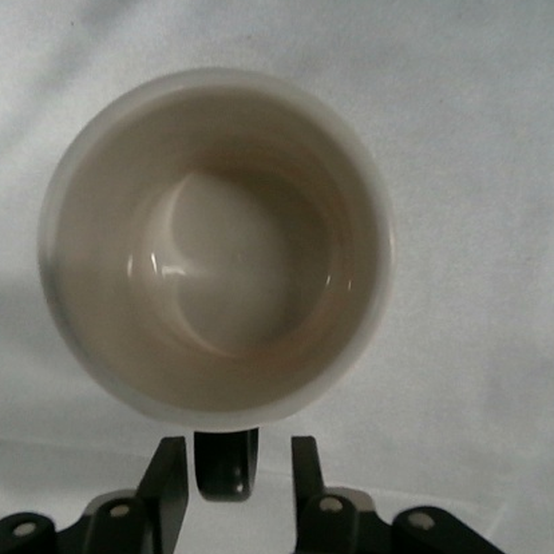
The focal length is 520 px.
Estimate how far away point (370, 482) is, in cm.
22.0
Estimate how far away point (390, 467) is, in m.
0.219
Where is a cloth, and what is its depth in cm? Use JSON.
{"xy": [517, 87], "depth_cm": 21.7}
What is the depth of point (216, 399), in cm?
15.3
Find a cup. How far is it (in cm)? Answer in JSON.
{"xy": [217, 241], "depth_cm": 22.0}
